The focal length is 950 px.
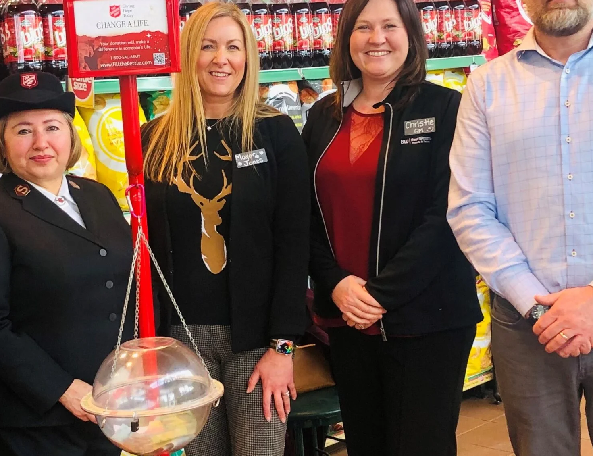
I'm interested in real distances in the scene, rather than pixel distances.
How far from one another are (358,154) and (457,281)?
1.35 ft

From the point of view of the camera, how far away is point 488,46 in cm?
443

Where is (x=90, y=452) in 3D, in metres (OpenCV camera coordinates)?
(-0.51, 0.56, 2.35)

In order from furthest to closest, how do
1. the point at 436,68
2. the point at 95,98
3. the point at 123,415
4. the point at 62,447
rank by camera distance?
the point at 436,68 → the point at 95,98 → the point at 62,447 → the point at 123,415

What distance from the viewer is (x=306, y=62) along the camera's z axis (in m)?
3.61

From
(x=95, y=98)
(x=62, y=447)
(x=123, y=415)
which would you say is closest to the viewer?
(x=123, y=415)

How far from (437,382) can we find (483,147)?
594 millimetres

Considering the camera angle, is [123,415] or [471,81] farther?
[471,81]

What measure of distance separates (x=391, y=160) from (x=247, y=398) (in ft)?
2.28

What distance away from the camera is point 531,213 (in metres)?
2.31

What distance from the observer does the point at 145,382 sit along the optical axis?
5.23 ft

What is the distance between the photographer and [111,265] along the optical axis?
7.47ft

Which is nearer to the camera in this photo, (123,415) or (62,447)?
(123,415)

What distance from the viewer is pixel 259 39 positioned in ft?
11.3

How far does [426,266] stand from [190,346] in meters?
0.62

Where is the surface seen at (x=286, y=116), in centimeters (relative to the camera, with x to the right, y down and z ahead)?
(-3, -29, 244)

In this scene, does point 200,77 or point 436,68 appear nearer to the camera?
point 200,77

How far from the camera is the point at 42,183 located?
227 cm

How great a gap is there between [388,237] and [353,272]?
0.14 meters

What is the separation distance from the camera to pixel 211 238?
2.35m

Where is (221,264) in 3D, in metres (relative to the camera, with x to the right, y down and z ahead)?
(-0.19, 0.09, 2.36)

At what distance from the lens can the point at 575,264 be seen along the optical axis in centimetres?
225

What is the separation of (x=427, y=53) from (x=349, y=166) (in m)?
0.46
